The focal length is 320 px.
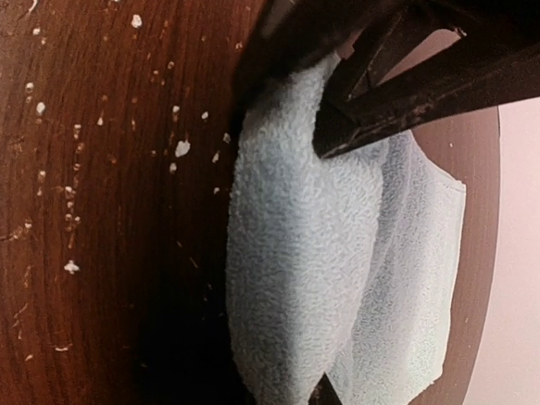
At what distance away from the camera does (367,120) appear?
0.07m

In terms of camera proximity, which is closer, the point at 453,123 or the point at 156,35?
the point at 156,35

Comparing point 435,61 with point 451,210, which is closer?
point 435,61

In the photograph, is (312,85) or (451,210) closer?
(312,85)

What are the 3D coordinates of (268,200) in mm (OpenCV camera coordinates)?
(0, 0, 74)

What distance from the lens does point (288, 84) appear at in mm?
75

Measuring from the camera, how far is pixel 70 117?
0.07m

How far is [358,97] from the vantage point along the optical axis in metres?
0.08

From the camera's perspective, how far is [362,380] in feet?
0.45

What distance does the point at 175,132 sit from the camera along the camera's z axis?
8.5cm

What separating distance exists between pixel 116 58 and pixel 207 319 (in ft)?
0.27

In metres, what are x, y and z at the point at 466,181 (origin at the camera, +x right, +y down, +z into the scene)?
(0.191, -0.021, 0.265)

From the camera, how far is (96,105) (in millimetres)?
70

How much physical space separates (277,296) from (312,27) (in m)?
0.06

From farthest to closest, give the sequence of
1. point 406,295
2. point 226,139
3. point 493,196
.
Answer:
point 493,196
point 406,295
point 226,139

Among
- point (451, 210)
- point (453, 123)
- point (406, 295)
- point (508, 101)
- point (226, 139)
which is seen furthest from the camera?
point (453, 123)

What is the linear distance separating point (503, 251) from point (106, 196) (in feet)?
1.79

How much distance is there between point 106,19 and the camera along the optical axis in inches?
2.68

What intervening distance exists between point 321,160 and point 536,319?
1.737 feet

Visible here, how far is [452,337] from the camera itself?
27.7cm

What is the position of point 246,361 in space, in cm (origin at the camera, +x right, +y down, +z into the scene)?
(-0.6, 4.0, 7.3)

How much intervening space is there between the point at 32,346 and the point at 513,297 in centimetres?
57.3

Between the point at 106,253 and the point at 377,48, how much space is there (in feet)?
0.31
